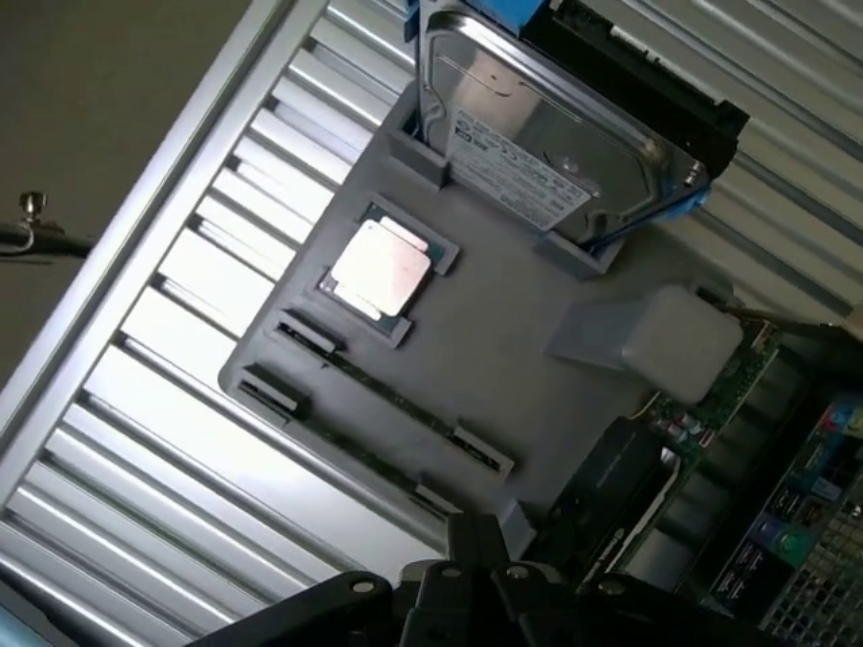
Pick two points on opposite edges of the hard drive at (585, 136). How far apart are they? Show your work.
Actual size ≈ 9.9 cm
Edge pixels: (421, 27), (683, 201)
Size in pixels = sqrt((683 - 421)^2 + (201 - 27)^2) = 315 px
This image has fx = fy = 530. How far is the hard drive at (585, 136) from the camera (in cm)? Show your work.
Depth = focal length * actual size / size in pixels = 530 * 9.9 / 315 = 16.7 cm
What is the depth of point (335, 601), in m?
0.097
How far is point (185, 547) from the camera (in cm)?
30.3
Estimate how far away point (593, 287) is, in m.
0.296
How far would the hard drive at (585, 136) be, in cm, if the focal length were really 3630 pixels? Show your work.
Depth = focal length * actual size / size in pixels = 3630 * 9.9 / 315 = 114.1 cm
